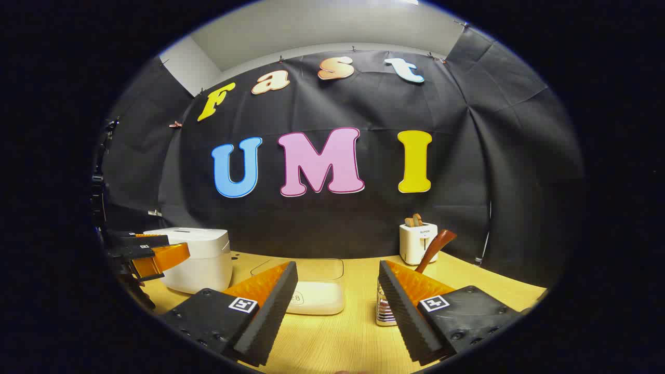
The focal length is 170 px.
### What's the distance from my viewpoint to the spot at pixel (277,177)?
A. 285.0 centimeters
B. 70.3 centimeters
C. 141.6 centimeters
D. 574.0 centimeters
B

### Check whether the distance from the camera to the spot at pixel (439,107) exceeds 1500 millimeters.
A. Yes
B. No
B

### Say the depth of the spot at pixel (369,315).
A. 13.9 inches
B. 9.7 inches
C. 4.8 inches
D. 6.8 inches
B

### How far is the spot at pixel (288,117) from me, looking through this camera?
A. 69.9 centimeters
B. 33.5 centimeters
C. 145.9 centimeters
A

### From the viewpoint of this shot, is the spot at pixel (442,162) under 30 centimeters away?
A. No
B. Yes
A

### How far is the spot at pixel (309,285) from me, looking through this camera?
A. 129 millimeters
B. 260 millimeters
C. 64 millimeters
B

